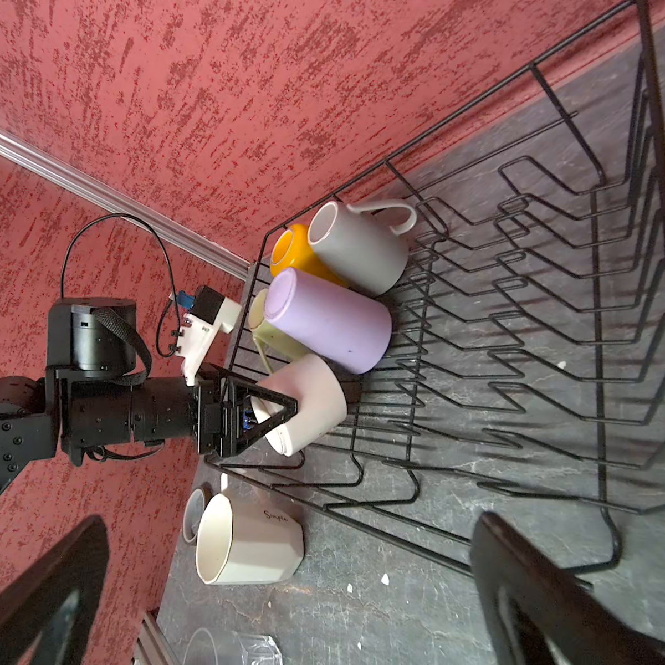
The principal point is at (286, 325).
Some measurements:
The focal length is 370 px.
Give the lilac tumbler's location relative to the fingertip point as (x, y, z) in mm; axes follow the camera with x forward, y right, z down. Answer: (290, 48, -56)
